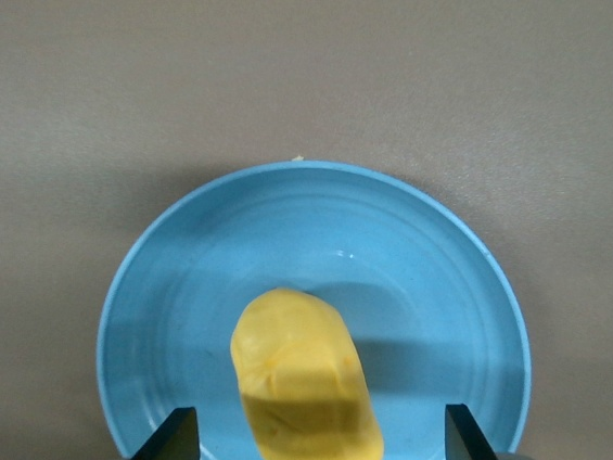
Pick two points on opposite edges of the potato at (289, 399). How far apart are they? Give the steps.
Actual span: about 4.8 cm
Edge pixels: (245, 413), (364, 378)
Span in the image = sqrt((364 - 245)^2 + (413 - 378)^2) = 124 px
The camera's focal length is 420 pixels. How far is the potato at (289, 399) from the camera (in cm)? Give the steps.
Distance from the camera = focal length * actual span / span in the image = 420 * 4.8 / 124 = 16.3 cm
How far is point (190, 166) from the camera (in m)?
0.201
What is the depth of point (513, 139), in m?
0.191
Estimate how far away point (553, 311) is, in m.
0.203
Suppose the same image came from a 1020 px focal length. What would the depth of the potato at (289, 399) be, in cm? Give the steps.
Distance from the camera = focal length * actual span / span in the image = 1020 * 4.8 / 124 = 39.5 cm
